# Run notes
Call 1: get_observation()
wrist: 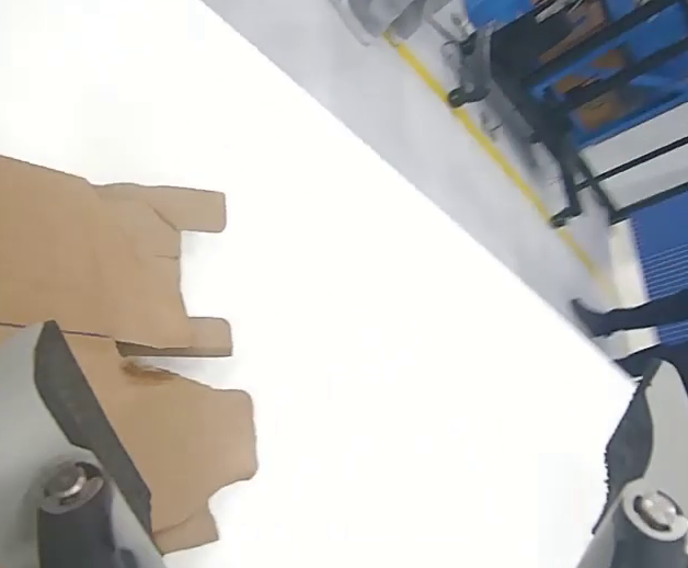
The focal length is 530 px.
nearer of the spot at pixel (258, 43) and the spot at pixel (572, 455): the spot at pixel (572, 455)
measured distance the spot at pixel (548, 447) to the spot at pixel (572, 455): 6.2cm
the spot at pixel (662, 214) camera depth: 352.2cm
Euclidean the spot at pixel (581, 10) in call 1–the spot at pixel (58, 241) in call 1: 311.3cm
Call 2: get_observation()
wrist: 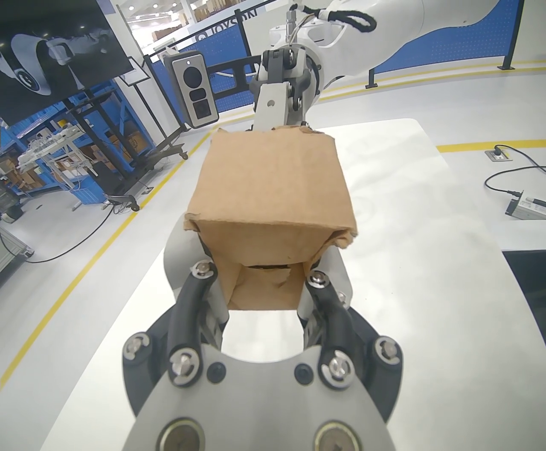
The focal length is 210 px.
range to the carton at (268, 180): 8.6cm
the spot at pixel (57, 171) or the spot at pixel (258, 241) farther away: the spot at pixel (57, 171)
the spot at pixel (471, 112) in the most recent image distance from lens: 150.3cm
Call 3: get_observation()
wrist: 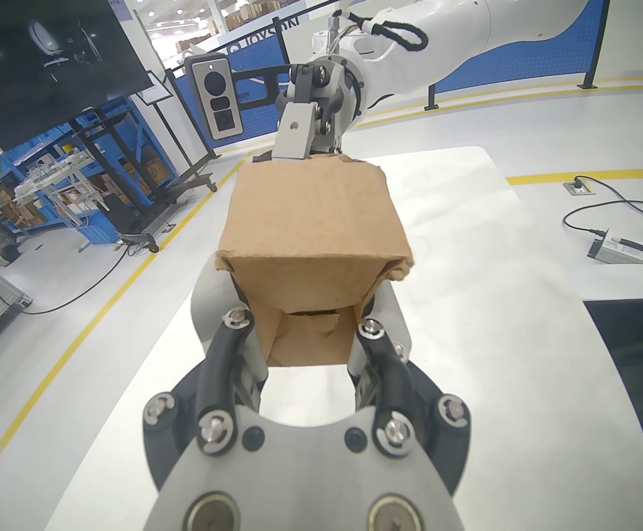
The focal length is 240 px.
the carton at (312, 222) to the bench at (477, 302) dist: 31.9cm
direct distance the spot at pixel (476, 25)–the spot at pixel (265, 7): 450.0cm
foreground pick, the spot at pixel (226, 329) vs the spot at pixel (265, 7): the spot at pixel (226, 329)
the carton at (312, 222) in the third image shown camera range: 8.4cm
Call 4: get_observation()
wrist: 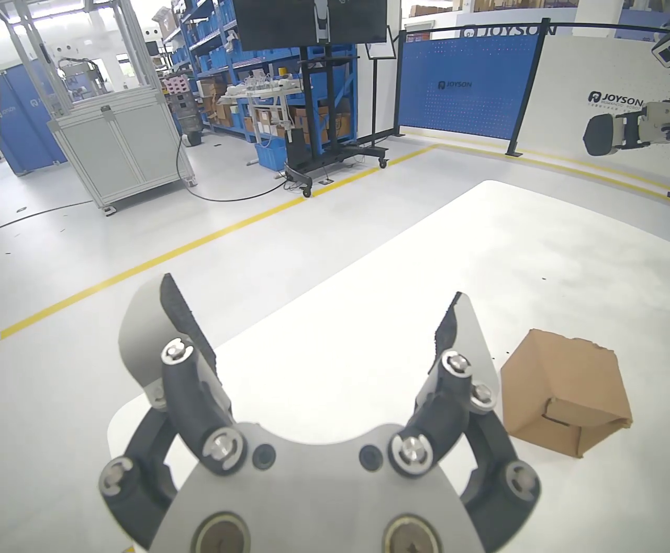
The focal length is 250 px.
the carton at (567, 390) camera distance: 19.4cm
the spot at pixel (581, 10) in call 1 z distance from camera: 267.6cm
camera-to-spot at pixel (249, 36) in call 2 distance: 239.7cm
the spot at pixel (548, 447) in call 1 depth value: 50.0cm
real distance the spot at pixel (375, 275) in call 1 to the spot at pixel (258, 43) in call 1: 120.8cm
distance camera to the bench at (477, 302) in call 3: 30.7cm
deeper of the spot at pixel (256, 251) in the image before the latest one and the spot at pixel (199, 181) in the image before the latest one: the spot at pixel (199, 181) in the image before the latest one
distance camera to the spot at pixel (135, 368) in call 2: 6.2cm
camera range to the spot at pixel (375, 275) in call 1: 36.8cm
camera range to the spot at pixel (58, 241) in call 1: 19.3cm
